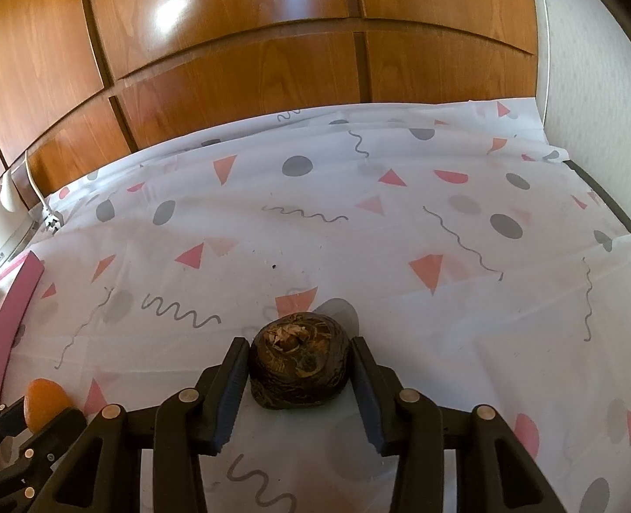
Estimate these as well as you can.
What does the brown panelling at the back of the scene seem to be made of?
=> Polished wood
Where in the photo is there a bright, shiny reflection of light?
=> There is a bright glare on the brown panelling near the top left.
From where the camera stands, is pixel (169, 180) or the dark brown wrinkled fruit at pixel (299, 370) closer? Answer in a sentence.
=> Between pixel (169, 180) and the dark brown wrinkled fruit at pixel (299, 370), the lens is nearest to the dark brown wrinkled fruit at pixel (299, 370).
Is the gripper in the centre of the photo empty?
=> No, it holds a dark brown object
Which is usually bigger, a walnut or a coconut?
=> A coconut
